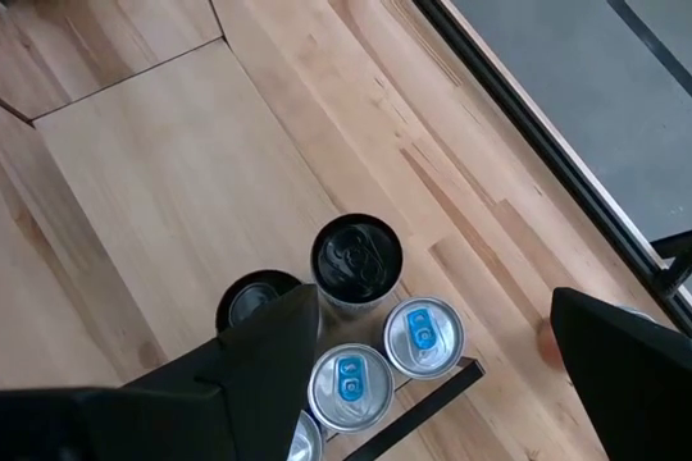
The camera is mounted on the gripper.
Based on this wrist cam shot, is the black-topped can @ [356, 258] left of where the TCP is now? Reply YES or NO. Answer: YES
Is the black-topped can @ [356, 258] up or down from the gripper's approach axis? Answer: down
